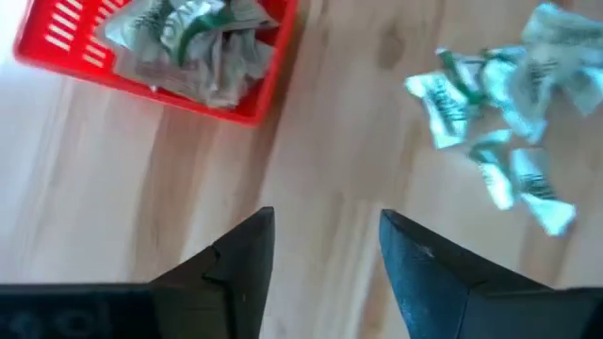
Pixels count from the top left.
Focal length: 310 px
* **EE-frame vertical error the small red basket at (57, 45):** 6.6 centimeters up
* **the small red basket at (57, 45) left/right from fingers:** 17.0 centimeters to the left
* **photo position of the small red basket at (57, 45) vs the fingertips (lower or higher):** higher
